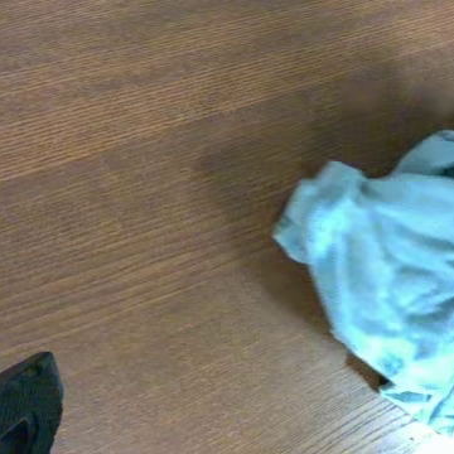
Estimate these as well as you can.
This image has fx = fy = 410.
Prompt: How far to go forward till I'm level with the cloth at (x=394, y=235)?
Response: 15.0 cm

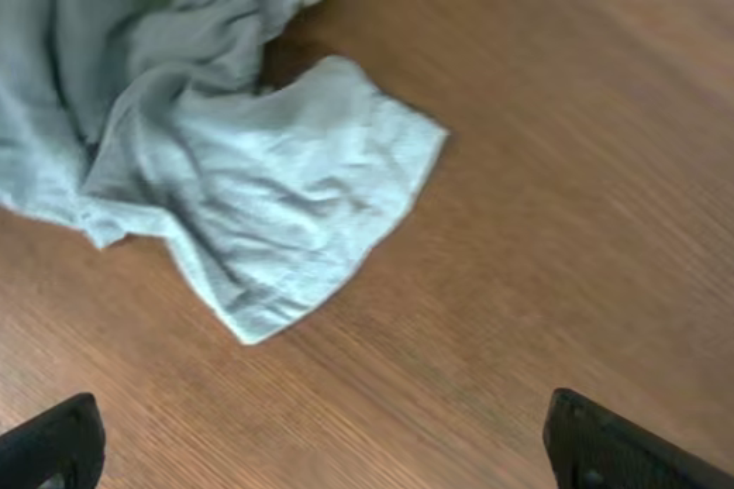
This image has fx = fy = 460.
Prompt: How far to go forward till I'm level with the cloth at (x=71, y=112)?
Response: 15.3 cm

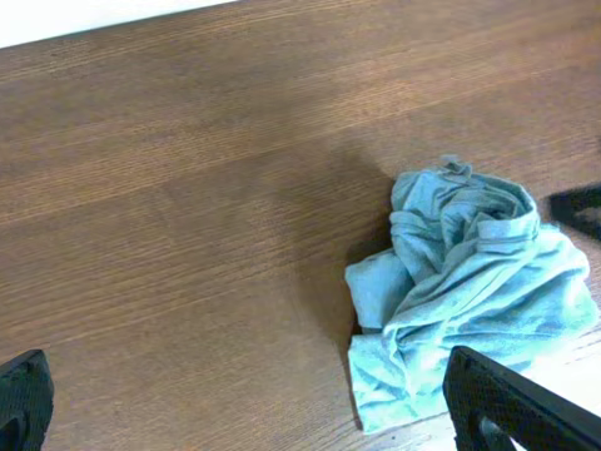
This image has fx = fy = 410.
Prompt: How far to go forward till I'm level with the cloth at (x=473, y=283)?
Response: 16.2 cm

